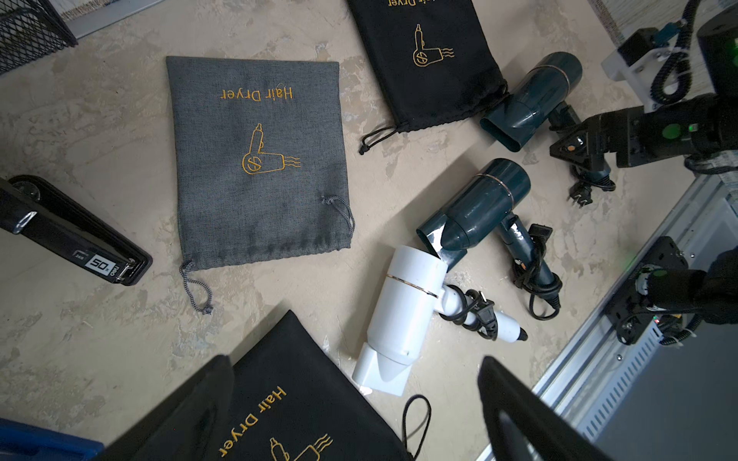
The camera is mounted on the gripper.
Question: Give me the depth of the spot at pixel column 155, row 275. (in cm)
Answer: 29.3

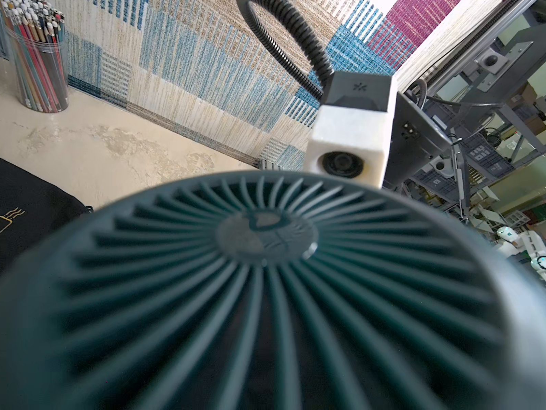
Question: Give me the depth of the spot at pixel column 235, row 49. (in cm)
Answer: 55.8

